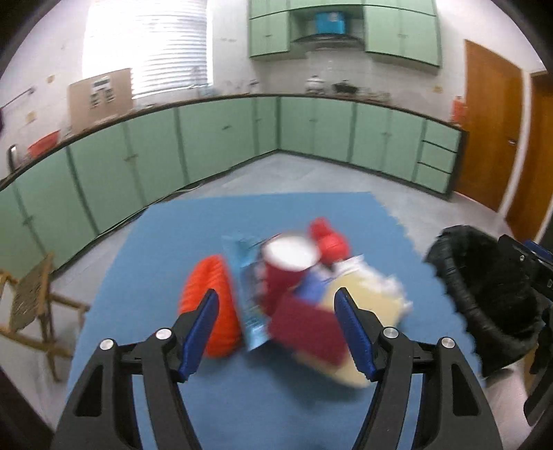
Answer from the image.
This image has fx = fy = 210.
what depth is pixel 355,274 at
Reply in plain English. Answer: I'd estimate 0.223 m.
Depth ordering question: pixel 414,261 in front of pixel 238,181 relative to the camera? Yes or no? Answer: yes
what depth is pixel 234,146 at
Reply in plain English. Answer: I'd estimate 1.907 m.
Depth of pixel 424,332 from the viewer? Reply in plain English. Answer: Its depth is about 0.206 m.
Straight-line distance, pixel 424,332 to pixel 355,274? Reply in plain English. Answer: Roughly 0.135 m in a straight line.
